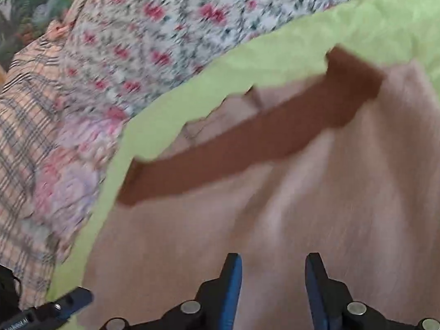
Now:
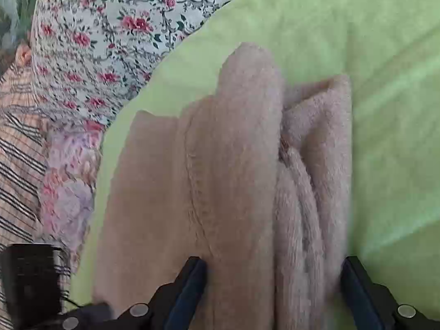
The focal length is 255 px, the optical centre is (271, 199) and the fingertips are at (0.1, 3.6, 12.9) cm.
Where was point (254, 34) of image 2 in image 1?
[331, 39]
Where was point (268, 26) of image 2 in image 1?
[344, 35]
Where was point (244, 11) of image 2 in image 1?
[322, 23]
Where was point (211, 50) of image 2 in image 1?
[285, 48]
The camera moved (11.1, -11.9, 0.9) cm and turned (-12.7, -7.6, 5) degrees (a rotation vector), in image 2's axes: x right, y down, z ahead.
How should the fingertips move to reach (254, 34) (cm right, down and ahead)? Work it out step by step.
In image 1: (331, 39)
Lens distortion: too large to triangulate
Depth ≈ 20.6 cm
Right of the camera ≈ -1.6 cm
Down from the camera ≈ -15.7 cm
Offset = (right, down, depth) − fingertips = (-1.6, -15.7, 20.6) − (0.1, 3.6, 12.9) = (-1.7, -19.3, 7.7) cm
Between the fingers? no
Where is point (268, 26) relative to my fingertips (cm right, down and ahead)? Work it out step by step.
In image 1: (344, 35)
Lens distortion: too large to triangulate
Depth ≈ 19.4 cm
Right of the camera ≈ -0.3 cm
Down from the camera ≈ -15.9 cm
Offset = (right, down, depth) − fingertips = (-0.3, -15.9, 19.4) − (0.1, 3.6, 12.9) = (-0.4, -19.5, 6.5) cm
Between the fingers? no
